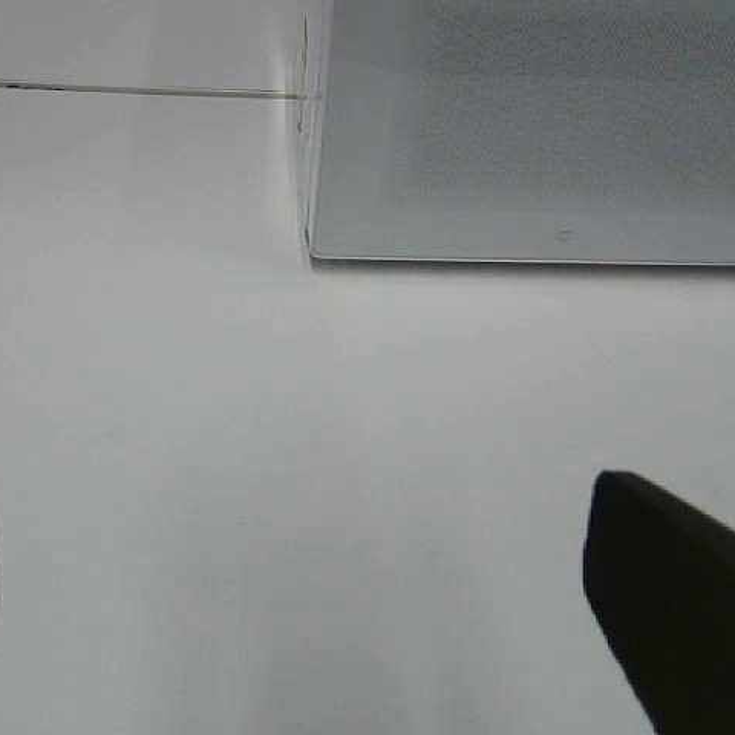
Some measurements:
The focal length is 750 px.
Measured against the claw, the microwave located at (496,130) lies right.
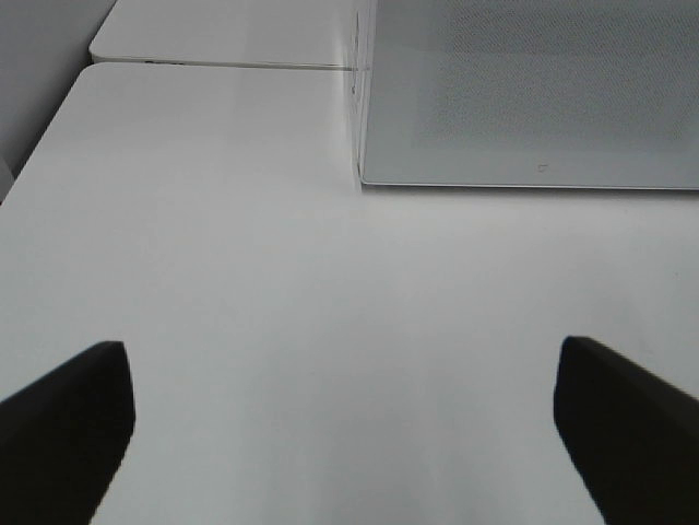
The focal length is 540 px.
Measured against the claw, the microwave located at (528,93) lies right.
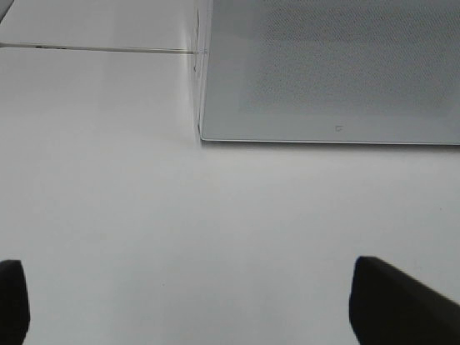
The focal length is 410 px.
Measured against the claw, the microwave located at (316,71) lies right.
